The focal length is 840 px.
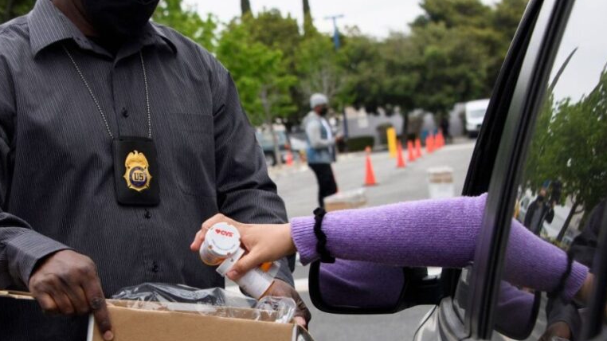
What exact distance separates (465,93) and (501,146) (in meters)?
49.1

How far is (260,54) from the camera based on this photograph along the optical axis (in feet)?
113

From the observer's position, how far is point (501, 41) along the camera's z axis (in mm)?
53743

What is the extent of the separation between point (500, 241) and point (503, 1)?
5658cm

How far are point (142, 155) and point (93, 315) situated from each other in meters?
0.68

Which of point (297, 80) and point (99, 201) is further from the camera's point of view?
point (297, 80)

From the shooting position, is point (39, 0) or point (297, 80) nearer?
point (39, 0)

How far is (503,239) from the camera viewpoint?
5.06 ft

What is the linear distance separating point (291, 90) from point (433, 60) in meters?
9.07

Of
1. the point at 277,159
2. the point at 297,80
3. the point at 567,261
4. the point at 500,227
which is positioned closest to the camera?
the point at 567,261

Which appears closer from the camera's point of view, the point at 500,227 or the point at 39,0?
the point at 500,227

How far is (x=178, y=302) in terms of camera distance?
5.74 feet

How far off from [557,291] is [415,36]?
50716 mm

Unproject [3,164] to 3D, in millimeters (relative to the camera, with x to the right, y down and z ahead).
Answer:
(-718, -14, 2010)

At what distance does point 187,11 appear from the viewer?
2800 cm

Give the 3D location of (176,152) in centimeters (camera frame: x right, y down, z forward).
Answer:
(-34, -5, 225)

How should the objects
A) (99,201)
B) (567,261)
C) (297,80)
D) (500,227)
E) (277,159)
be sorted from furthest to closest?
(297,80), (277,159), (99,201), (500,227), (567,261)

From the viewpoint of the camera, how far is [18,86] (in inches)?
81.5

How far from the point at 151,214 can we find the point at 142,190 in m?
0.07

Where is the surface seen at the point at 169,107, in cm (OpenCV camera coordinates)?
(-37, -17, 230)

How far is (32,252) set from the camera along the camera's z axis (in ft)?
5.56

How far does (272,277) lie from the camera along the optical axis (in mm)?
1833

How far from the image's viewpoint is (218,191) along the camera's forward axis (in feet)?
8.04
